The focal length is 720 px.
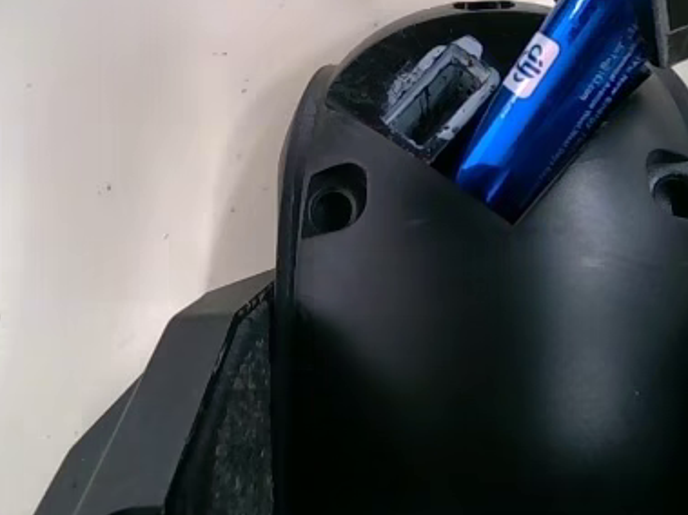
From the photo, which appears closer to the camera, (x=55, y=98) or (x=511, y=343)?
(x=511, y=343)

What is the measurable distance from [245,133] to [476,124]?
43 mm

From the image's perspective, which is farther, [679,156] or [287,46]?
[287,46]

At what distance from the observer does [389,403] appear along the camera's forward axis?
0.259 ft

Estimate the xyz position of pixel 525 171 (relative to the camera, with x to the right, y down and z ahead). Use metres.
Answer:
(0.021, -0.010, 0.082)

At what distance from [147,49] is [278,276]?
5.9 centimetres

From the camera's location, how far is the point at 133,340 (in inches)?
4.41

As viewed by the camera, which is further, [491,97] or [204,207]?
[204,207]

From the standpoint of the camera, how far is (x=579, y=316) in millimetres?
78

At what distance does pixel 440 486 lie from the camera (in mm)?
77

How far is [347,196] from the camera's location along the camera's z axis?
0.291 feet

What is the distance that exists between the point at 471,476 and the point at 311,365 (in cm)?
2.1

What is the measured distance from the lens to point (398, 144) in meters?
0.09

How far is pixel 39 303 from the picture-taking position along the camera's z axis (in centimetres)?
11.6

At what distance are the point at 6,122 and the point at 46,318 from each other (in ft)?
0.12

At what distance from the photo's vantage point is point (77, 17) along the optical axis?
12.9 centimetres

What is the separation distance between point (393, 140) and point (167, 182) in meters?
0.05

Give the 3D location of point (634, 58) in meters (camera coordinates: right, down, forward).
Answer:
(0.036, -0.024, 0.083)

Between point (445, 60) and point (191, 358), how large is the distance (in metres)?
0.05

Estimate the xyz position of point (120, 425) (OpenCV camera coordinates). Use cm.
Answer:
(-1.9, 1.4, 6.5)

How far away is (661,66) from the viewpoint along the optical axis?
8.3 cm
